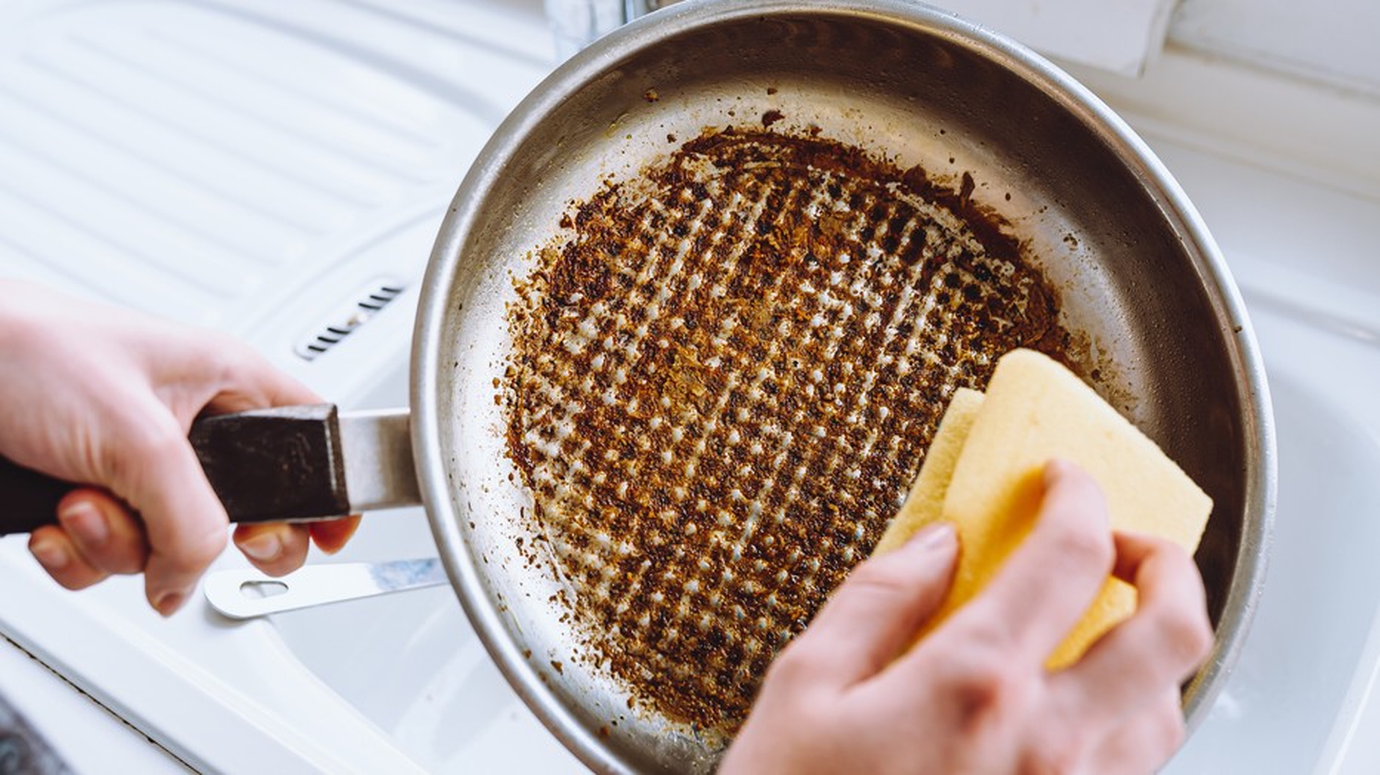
The yellow sponge at column 1012, row 490 is at a depth of 15.6in.
Taking depth into account, the yellow sponge at column 1012, row 490 and the spot at column 688, row 153 are 9.3in apart.
The camera sees the spot at column 688, row 153 at a depth of 22.6in.
Along the camera's viewing axis, the spot at column 792, row 457 is 20.7in out.
Straight-line distance, the spot at column 792, row 457 to the spot at column 731, row 259: 3.3in.
